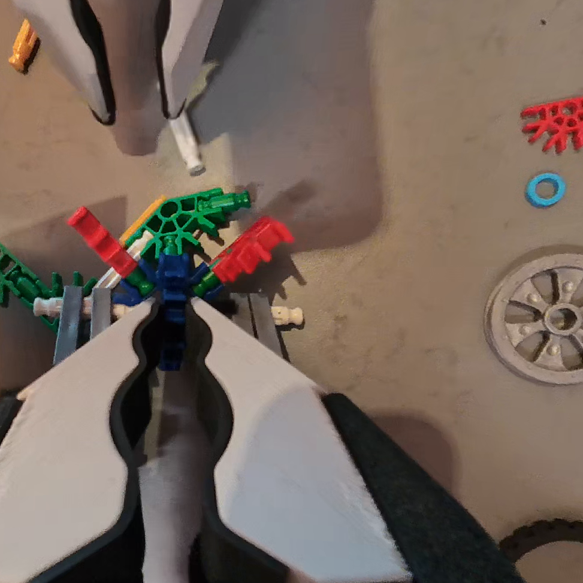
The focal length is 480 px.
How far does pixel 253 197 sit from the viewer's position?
178 mm

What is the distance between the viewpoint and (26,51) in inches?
7.07

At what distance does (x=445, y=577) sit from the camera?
66 mm

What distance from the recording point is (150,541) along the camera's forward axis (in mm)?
166

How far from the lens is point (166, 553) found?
0.541ft

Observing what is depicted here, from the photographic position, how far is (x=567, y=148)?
0.177 m

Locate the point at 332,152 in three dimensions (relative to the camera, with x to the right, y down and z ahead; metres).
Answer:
(0.010, -0.045, 0.179)

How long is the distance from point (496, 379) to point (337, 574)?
12.2 cm

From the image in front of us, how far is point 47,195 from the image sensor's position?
0.587 feet

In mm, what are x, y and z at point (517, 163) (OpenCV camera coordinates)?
(65, -37, 177)

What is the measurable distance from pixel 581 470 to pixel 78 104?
8.36 inches

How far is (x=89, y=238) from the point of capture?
0.420ft

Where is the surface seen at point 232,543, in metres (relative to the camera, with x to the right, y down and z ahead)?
(-0.009, 0.036, 0.065)

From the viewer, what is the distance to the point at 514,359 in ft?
0.541
